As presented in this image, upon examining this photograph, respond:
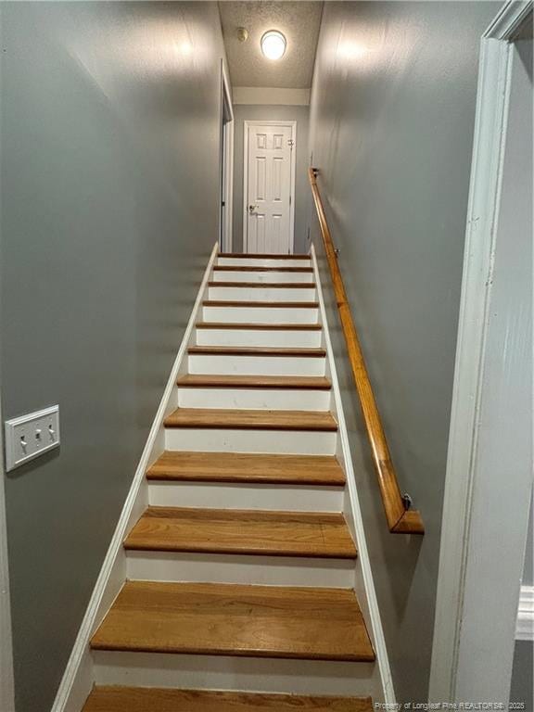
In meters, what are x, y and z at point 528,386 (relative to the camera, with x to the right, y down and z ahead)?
(0.49, 0.06, 0.64)

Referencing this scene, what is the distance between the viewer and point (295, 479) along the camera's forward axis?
155 cm

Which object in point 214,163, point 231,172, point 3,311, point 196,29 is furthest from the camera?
point 231,172

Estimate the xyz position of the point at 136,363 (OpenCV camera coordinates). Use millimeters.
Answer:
(-565, 34, 1503)

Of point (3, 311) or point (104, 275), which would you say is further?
point (104, 275)

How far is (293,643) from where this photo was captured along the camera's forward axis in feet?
3.77

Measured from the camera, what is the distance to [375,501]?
1.20 meters

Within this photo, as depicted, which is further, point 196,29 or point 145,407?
point 196,29

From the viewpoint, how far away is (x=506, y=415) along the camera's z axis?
655 millimetres

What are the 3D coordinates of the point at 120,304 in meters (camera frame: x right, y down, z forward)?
(-0.56, -0.20, 1.32)

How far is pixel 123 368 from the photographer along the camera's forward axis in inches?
53.9

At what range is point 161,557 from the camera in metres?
1.37

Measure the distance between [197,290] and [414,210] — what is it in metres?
1.91

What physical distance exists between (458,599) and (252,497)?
3.27ft

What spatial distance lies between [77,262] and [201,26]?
8.63 ft

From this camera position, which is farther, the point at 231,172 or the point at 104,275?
the point at 231,172

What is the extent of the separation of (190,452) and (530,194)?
1664mm

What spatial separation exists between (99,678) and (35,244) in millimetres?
1385

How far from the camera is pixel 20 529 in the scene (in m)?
0.83

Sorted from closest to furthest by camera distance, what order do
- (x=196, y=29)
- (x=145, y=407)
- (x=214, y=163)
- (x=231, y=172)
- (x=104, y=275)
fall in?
(x=104, y=275) → (x=145, y=407) → (x=196, y=29) → (x=214, y=163) → (x=231, y=172)

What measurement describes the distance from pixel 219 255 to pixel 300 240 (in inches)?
71.7

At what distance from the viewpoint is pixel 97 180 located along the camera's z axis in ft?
3.71

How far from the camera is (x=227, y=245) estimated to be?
473 cm
